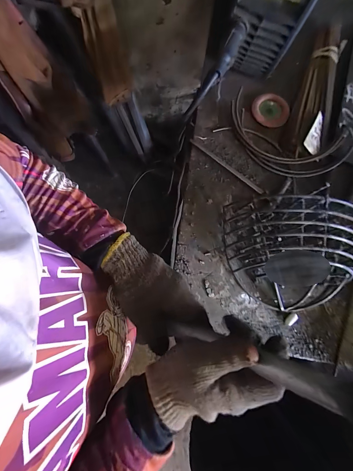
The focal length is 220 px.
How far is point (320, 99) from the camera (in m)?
0.471
